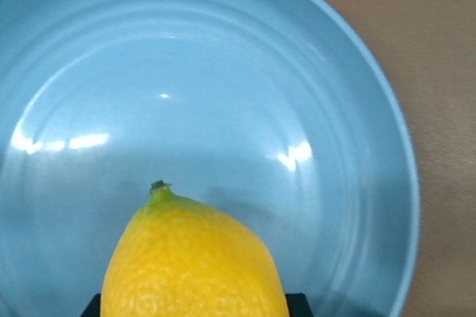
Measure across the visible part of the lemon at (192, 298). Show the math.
True span ~ 5.1 cm
Endpoints: (101, 298), (284, 298)
Span in pixels = 284 - 101 = 183 px
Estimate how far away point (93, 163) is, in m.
0.178
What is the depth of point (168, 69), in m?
0.174
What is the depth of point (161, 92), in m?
0.175
